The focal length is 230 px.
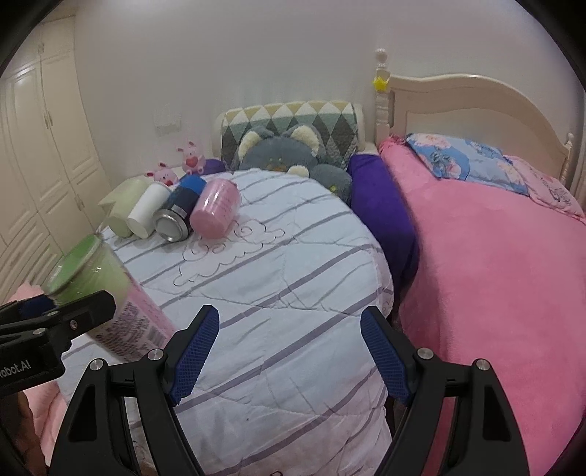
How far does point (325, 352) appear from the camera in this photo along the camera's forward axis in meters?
0.17

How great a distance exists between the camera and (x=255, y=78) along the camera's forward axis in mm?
917

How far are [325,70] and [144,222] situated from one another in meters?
1.07

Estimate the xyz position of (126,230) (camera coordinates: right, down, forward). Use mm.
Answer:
(-297, -37, 339)

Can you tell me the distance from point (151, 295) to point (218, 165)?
888mm

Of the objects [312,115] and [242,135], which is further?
[242,135]

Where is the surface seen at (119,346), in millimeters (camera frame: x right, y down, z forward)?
(-124, 71, 121)

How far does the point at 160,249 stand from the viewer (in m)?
0.31

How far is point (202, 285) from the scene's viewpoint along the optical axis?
24.9 cm

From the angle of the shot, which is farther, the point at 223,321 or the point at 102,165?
the point at 102,165

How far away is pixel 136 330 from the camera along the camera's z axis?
0.427 ft

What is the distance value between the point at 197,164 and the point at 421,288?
3.157 feet

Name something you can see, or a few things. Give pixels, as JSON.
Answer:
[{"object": "pink bed", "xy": [495, 274]}]

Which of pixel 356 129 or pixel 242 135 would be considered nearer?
pixel 356 129

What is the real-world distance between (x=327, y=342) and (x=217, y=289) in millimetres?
132

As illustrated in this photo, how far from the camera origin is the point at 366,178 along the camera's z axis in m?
0.71

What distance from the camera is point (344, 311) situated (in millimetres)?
204

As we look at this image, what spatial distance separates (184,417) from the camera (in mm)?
134
